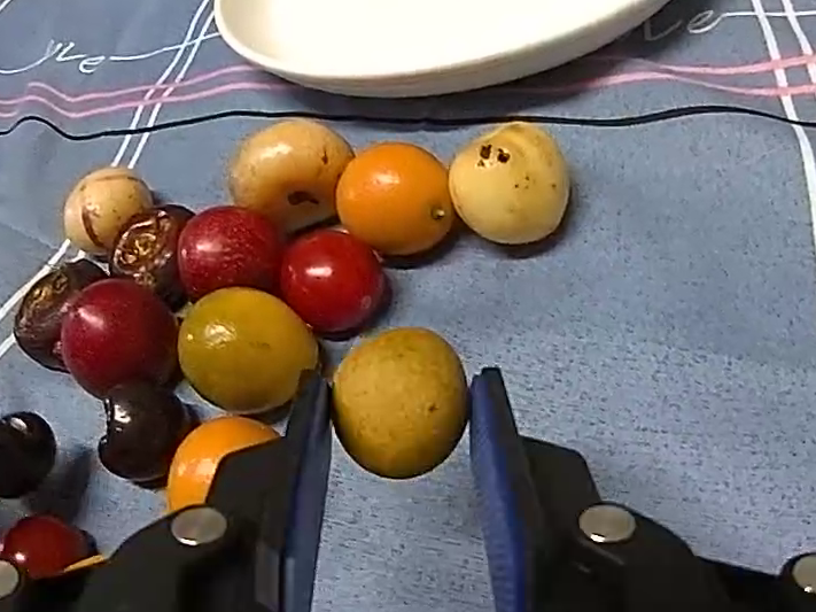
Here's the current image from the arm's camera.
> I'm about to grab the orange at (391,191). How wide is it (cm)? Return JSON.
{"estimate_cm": 3.6}
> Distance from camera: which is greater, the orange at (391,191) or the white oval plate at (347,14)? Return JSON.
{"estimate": "white oval plate"}
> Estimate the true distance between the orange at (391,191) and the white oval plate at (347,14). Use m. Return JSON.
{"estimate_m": 0.162}
